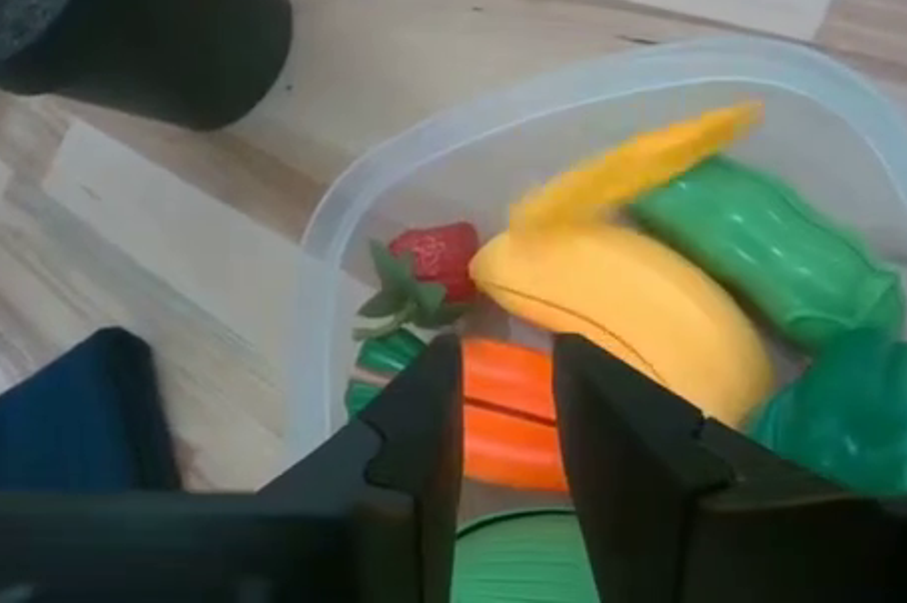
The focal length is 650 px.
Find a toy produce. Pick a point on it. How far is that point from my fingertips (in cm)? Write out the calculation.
Where the fingertips would meet: pixel (512, 359), depth: about 10.9 cm
Toy produce: pixel (732, 216), depth: about 16.1 cm
Forward = object depth - fingertip depth = 16.1 - 10.9 = 5.2 cm
Right of the fingertips: about 6.0 cm
Down from the fingertips: about -2.6 cm
Distance = sqrt(forward^2 + right^2 + down^2) = sqrt(5.2^2 + 6.0^2 + (-2.6)^2) = 8.4 cm
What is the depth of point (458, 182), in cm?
20.4
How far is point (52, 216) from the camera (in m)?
0.342
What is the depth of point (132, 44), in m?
0.228
